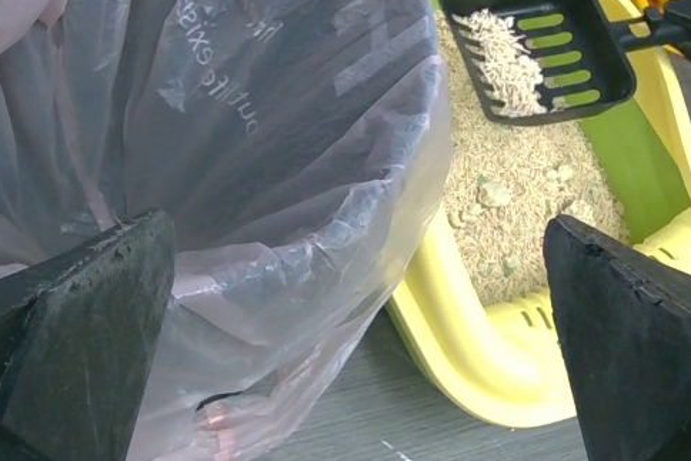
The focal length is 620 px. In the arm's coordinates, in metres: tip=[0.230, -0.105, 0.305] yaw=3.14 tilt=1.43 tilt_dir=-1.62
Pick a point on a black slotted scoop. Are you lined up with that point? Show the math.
Black slotted scoop: pixel (576, 44)
Going straight down, the gripper lands at: (324, 273)
Gap right in the image ≈ 0.189 m
Gap up in the image ≈ 0.213 m
Image right, in the arm's axes = (cos(yaw), sin(yaw)) = (cos(3.14), sin(3.14)) = (-1.000, 0.002)
Image up, in the arm's axes = (-sin(yaw), cos(yaw)) = (-0.002, -1.000)
Move = gap right × image right + gap up × image up = 0.189 × (-1.000, 0.002) + 0.213 × (-0.002, -1.000) = (-0.189, -0.213) m
Goal = tip + move = (0.230, -0.105) + (-0.189, -0.213) = (0.041, -0.318) m
Length of the move = √((-0.189)² + (-0.213)²) = 0.285 m
Lined up (within 0.02 m)? 0.285 ≥ 0.02, so no
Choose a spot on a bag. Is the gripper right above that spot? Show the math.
Bag: pixel (97, 6)
Going straight down, the gripper lands at: (324, 273)
Gap right in the image ≈ -0.099 m
Gap up in the image ≈ 0.150 m
Image right, in the arm's axes = (cos(yaw), sin(yaw)) = (cos(3.14), sin(3.14)) = (-1.000, 0.002)
Image up, in the arm's axes = (-sin(yaw), cos(yaw)) = (-0.002, -1.000)
Move = gap right × image right + gap up × image up = -0.099 × (-1.000, 0.002) + 0.150 × (-0.002, -1.000) = (0.099, -0.150) m
Goal = tip + move = (0.230, -0.105) + (0.099, -0.150) = (0.329, -0.255) m
Length of the move = √(0.099² + (-0.150)²) = 0.180 m
Lined up (within 0.02 m)? 0.180 ≥ 0.02, so no
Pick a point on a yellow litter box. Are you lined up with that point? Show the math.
Yellow litter box: pixel (483, 348)
Going straight down, the gripper lands at: (324, 273)
Gap right in the image ≈ 0.127 m
Gap up in the image ≈ 0.022 m (measured parallel to the ground, though from here the point appears below the landing spot)
Image right, in the arm's axes = (cos(yaw), sin(yaw)) = (cos(3.14), sin(3.14)) = (-1.000, 0.002)
Image up, in the arm's axes = (-sin(yaw), cos(yaw)) = (-0.002, -1.000)
Move = gap right × image right + gap up × image up = 0.127 × (-1.000, 0.002) + 0.022 × (-0.002, -1.000) = (-0.127, -0.022) m
Goal = tip + move = (0.230, -0.105) + (-0.127, -0.022) = (0.103, -0.127) m
Length of the move = √((-0.127)² + (-0.022)²) = 0.129 m
Lined up (within 0.02 m)? 0.129 ≥ 0.02, so no
